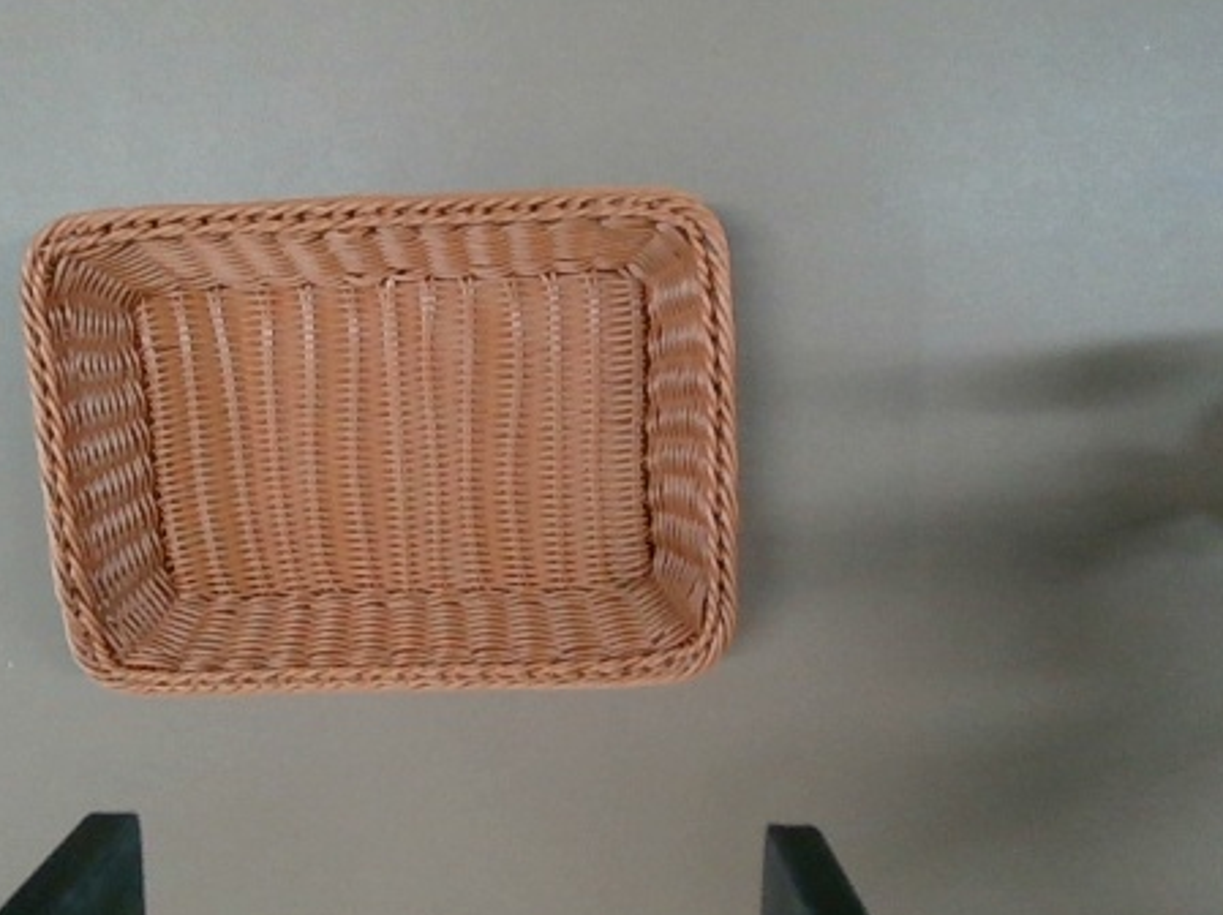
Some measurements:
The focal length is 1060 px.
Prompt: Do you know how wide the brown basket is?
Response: ~24.4 centimeters

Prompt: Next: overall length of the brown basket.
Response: ~34.7 centimeters

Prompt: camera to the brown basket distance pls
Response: ~58.2 centimeters

